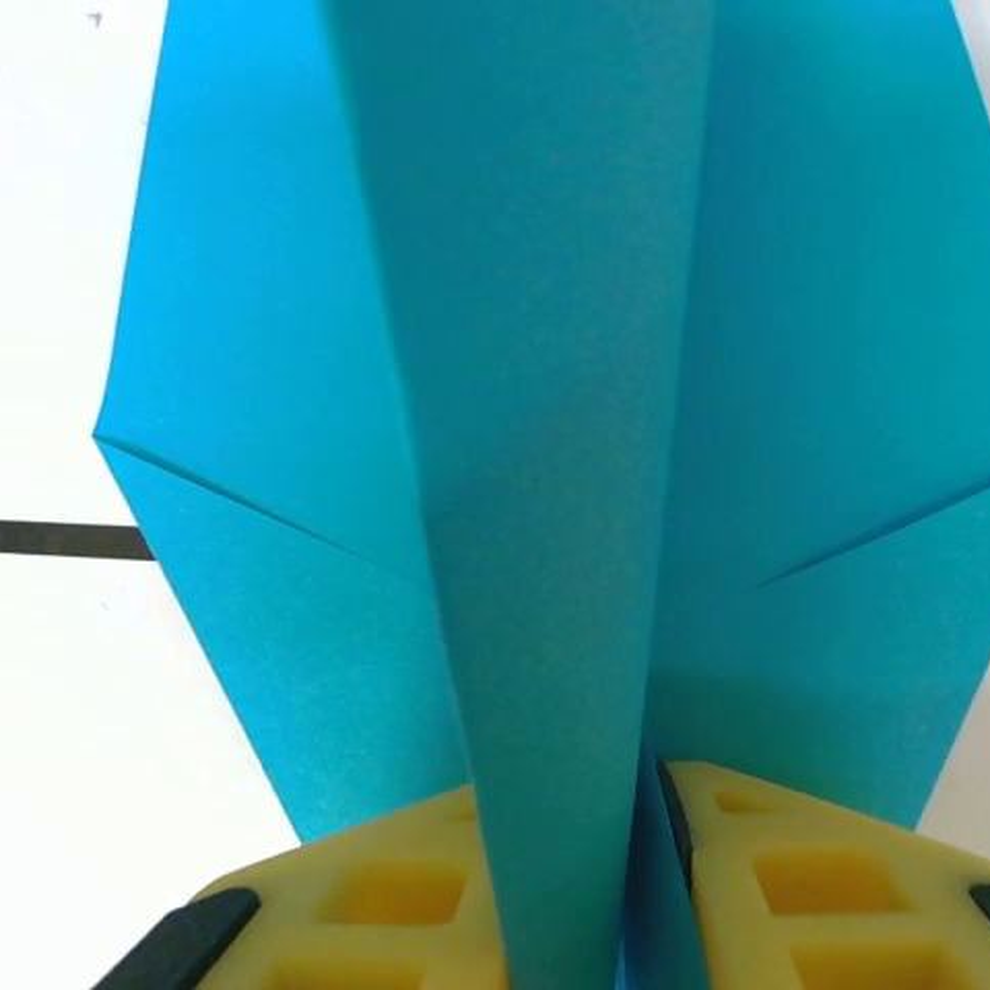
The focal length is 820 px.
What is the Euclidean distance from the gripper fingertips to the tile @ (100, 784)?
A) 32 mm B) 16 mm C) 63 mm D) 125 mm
C)
